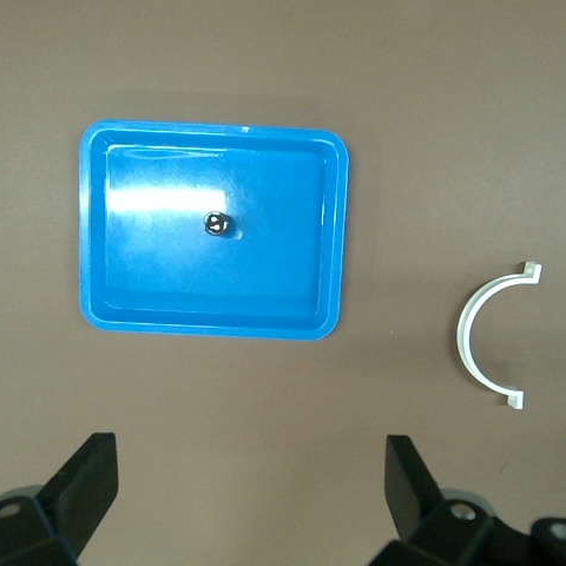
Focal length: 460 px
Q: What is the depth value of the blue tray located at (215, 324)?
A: The distance from the camera to the blue tray is 0.593 metres.
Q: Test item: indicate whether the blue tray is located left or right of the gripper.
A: To line up with the blue tray, the gripper must shift left.
